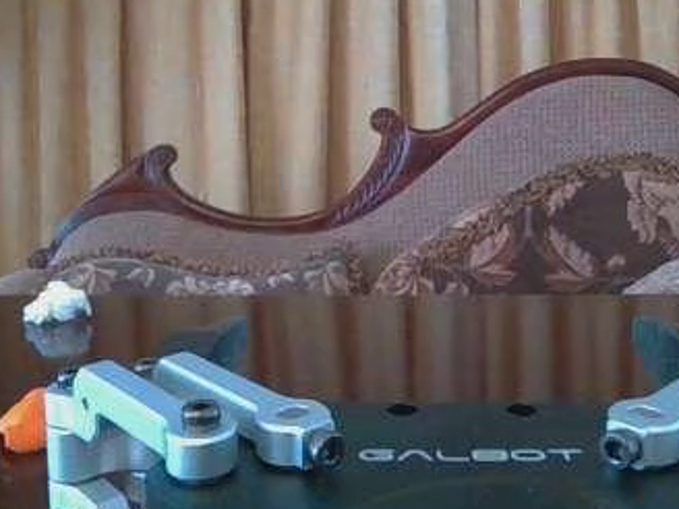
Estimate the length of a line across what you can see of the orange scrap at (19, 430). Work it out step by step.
Actual span ~ 3.2 cm
Edge pixels: (19, 398), (19, 454)
Span in the image = 454 - 398 = 56 px
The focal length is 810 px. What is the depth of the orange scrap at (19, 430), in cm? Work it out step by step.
Depth = focal length * actual span / span in the image = 810 * 3.2 / 56 = 46.3 cm
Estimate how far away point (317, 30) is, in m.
2.483
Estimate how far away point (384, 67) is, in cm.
246.5
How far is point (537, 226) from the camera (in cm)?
167.1
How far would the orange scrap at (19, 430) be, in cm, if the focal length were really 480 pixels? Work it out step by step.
Depth = focal length * actual span / span in the image = 480 * 3.2 / 56 = 27.4 cm
